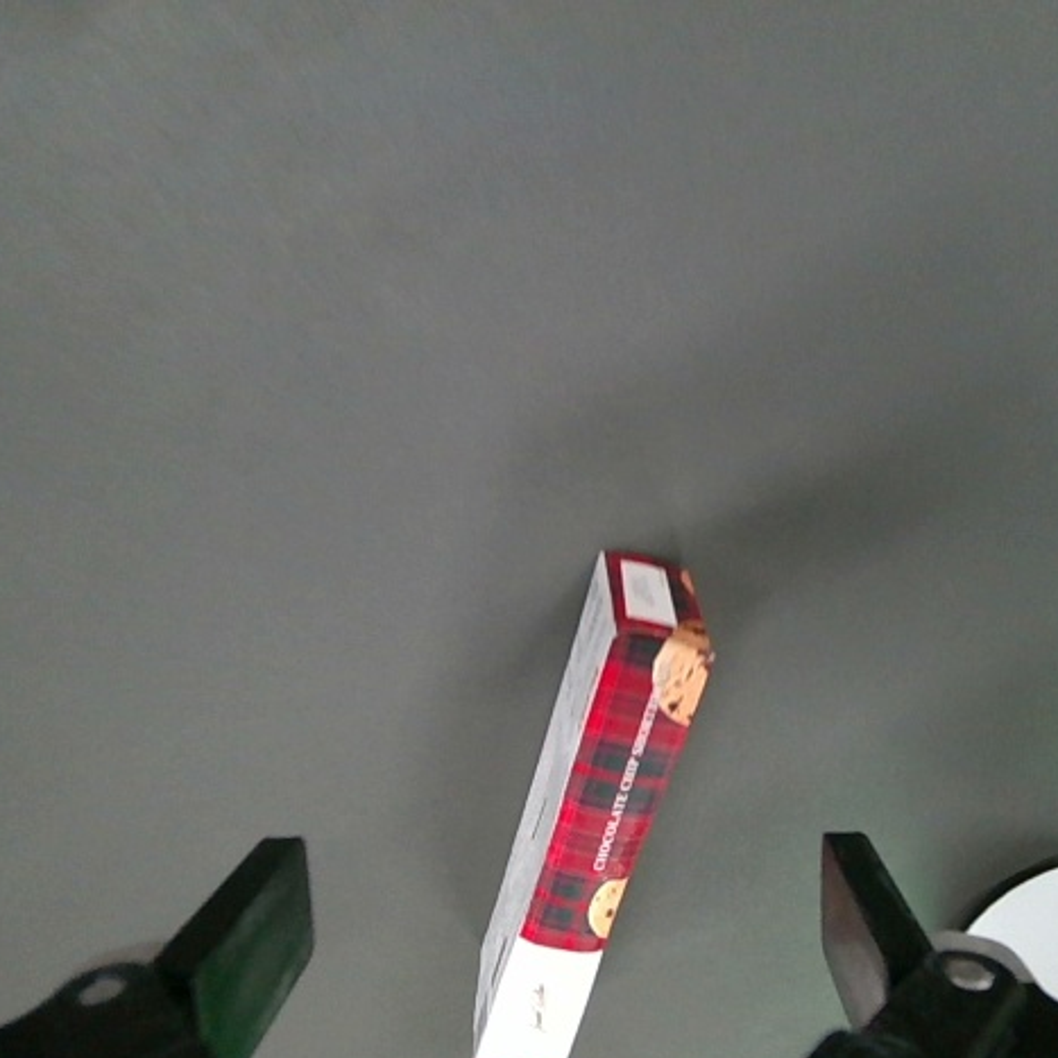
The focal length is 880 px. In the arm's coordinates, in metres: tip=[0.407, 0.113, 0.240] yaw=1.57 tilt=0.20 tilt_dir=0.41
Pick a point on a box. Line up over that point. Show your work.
Box: pixel (590, 809)
Where the gripper would land: (546, 491)
Gap right in the image ≈ 0.012 m
Gap up in the image ≈ -0.108 m
Image right, in the arm's axes = (cos(yaw), sin(yaw)) = (cos(1.57), sin(1.57)) = (0.001, 1.000)
Image up, in the arm's axes = (-sin(yaw), cos(yaw)) = (-1.000, 0.001)
Move = gap right × image right + gap up × image up = 0.012 × (0.001, 1.000) + (-0.108) × (-1.000, 0.001) = (0.108, 0.012) m
Target = tip + move = (0.407, 0.113) + (0.108, 0.012) = (0.515, 0.125) m
Length of the move = √(0.108² + 0.012²) = 0.109 m
Lined up already (within 0.02 m)? 0.109 ≥ 0.02, so no
